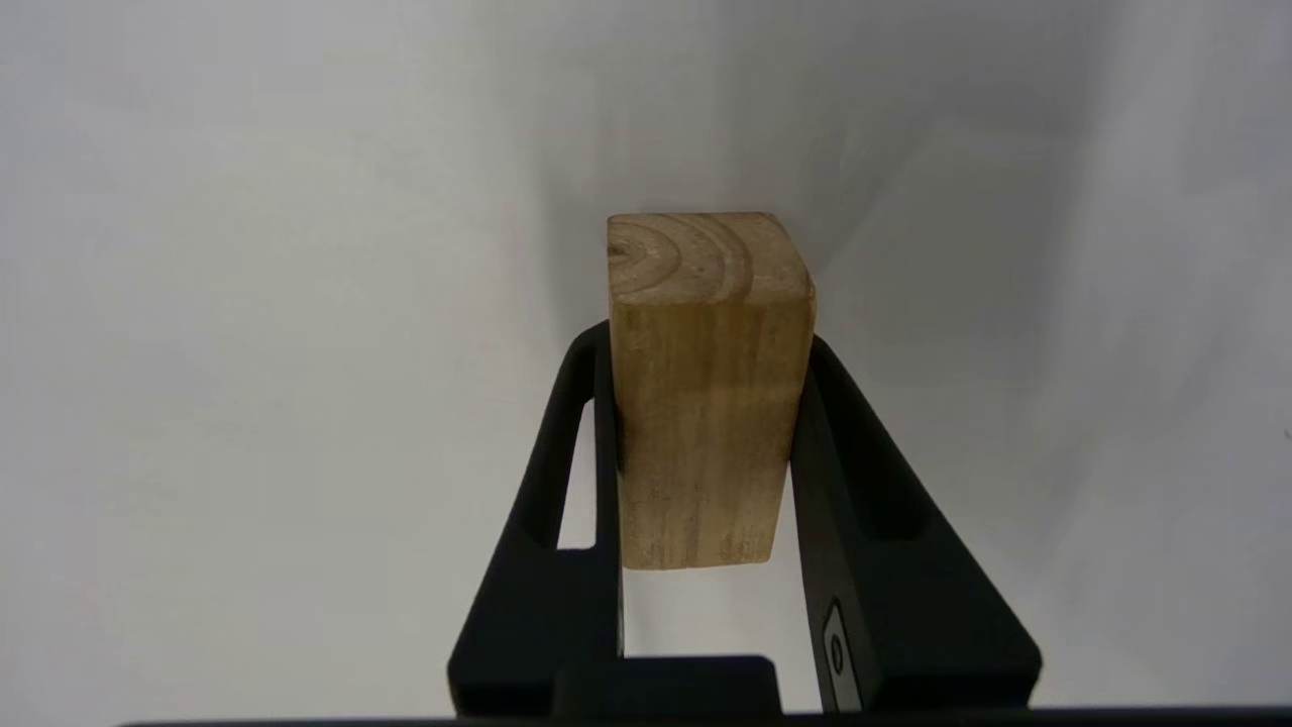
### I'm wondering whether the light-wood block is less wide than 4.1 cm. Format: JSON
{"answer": true}

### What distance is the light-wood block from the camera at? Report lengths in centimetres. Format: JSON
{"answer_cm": 9.8}

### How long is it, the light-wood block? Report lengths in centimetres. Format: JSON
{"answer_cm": 6.3}

